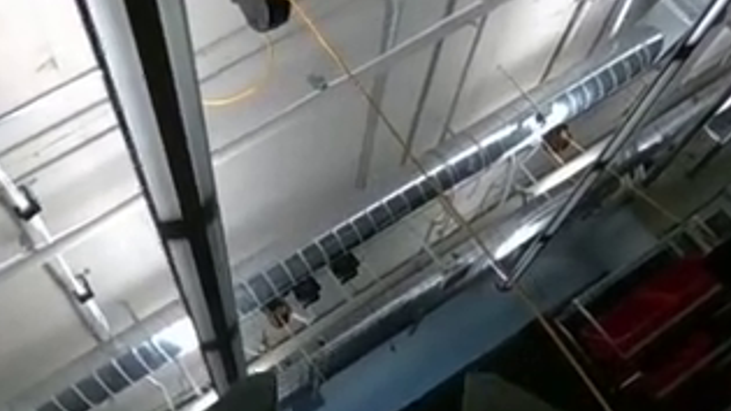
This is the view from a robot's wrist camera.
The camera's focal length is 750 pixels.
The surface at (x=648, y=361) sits 4.757m from the camera.
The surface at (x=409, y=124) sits 4.450m from the camera.
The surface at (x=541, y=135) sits 4.882m from the camera.
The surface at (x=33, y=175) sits 2.872m from the camera.
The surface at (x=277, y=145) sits 3.769m from the camera.
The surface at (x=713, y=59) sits 5.465m from the camera.
